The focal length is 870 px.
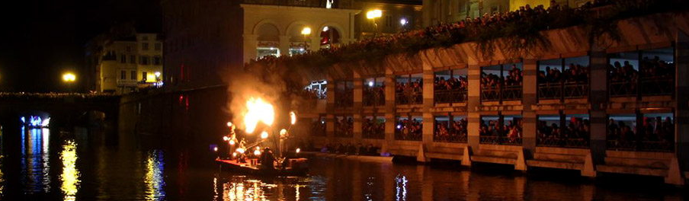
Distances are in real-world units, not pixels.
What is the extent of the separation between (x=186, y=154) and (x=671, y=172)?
37.7m

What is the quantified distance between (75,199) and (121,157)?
28342mm

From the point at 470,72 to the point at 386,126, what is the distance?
9942mm

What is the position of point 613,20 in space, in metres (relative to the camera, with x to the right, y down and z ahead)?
(11.16, -3.30, 36.33)

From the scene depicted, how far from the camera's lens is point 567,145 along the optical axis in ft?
134

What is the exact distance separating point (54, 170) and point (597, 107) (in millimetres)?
27145

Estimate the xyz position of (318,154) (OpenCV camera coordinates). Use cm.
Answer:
(-180, 372, 5970)

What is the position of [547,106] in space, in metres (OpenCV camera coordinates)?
(9.72, 0.27, 41.93)

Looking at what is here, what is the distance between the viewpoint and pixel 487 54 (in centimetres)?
4514

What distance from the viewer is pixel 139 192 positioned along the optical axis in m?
33.1

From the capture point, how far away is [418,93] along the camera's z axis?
53543 mm

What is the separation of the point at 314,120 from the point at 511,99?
26096 mm

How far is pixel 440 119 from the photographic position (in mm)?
56710

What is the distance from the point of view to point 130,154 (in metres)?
62.1

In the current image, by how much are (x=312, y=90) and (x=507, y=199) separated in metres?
41.0

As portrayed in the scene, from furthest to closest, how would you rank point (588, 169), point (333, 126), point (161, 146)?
point (161, 146), point (333, 126), point (588, 169)

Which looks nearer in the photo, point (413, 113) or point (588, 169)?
point (588, 169)

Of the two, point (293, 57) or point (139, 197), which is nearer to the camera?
point (139, 197)

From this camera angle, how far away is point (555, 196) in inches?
1252

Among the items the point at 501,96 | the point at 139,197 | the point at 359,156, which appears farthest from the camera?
the point at 359,156

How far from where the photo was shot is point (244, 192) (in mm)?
33022

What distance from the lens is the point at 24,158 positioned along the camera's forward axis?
5600 cm

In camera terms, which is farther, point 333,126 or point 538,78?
point 333,126
